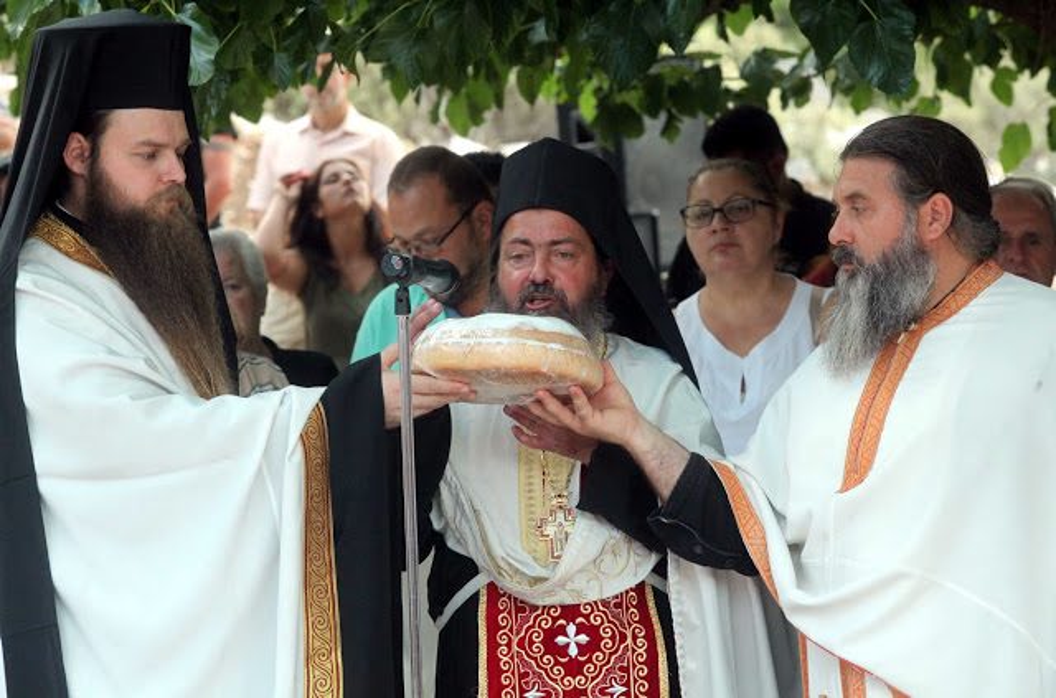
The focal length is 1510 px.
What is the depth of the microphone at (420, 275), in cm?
356.7
